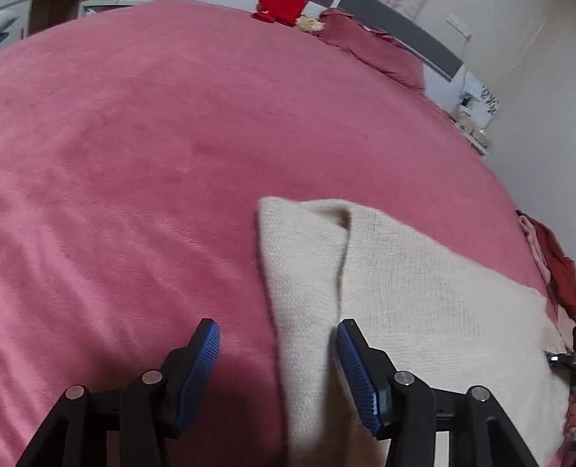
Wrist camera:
Q: Checking: how far is the pink blanket at (114, 155) from my camera right now (cm)?
A: 18.0
Q: which one is more distant the spot at pixel (420, 401) or the spot at pixel (111, 336)
A: spot at pixel (111, 336)
Q: Is it the case that the spot at pixel (144, 279) lies farther from the camera than the spot at pixel (462, 351)? Yes or no?
A: no
Q: I want to know how far the spot at pixel (197, 38) is from the camera. Measure in cm.
A: 44.5
Q: From where this photo was taken, how far away is the spot at pixel (126, 297) (cm)?
A: 12.6
Q: Need depth of the spot at pixel (100, 85) from the camera. Measure in cm.
A: 22.9
